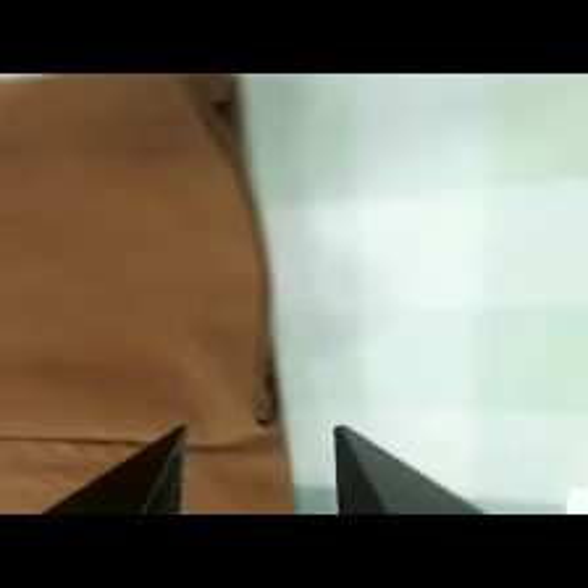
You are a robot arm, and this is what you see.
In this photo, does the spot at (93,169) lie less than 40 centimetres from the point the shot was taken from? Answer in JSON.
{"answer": true}
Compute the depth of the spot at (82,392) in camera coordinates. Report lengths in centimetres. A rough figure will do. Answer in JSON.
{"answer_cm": 28}
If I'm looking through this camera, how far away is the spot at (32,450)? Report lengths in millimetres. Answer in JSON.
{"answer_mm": 314}
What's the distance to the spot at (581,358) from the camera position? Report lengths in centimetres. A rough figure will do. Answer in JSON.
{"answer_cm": 21}
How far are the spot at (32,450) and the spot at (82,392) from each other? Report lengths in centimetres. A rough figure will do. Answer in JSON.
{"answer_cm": 6}
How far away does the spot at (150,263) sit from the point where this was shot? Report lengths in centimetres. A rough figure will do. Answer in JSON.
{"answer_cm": 24}
